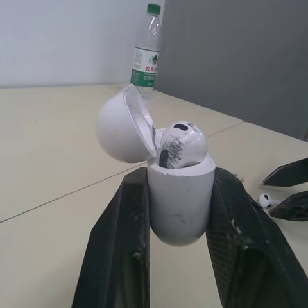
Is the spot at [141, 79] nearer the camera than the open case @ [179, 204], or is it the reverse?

Pretty sure it's the open case @ [179, 204].

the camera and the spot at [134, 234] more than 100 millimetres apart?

No.

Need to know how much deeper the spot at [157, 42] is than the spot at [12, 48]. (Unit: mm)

Just about 82 millimetres.

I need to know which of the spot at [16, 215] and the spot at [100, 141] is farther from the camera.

That's the spot at [16, 215].

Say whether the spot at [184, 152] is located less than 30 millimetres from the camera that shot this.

No.

